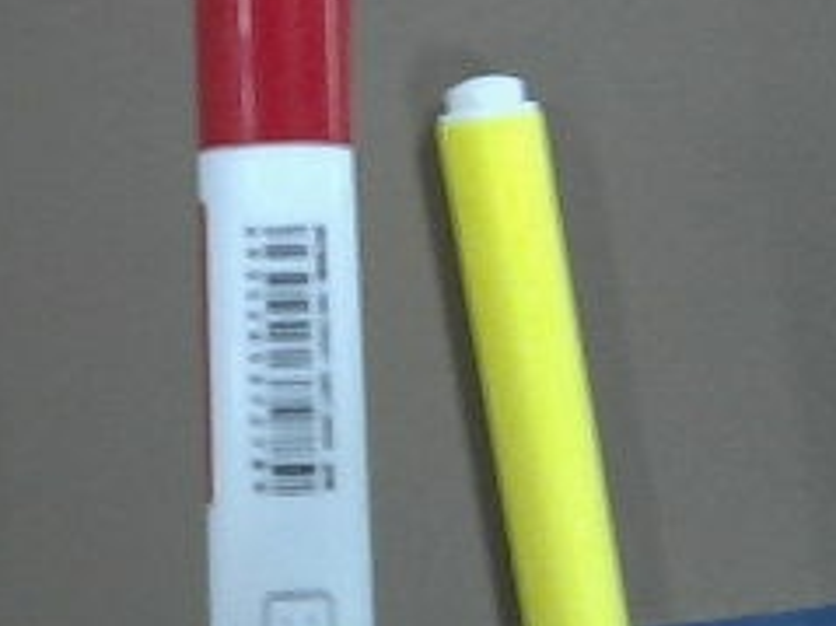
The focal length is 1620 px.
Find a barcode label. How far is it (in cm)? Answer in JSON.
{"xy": [288, 257], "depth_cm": 14.3}
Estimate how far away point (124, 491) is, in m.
0.254
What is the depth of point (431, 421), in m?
0.259
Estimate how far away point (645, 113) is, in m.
0.264
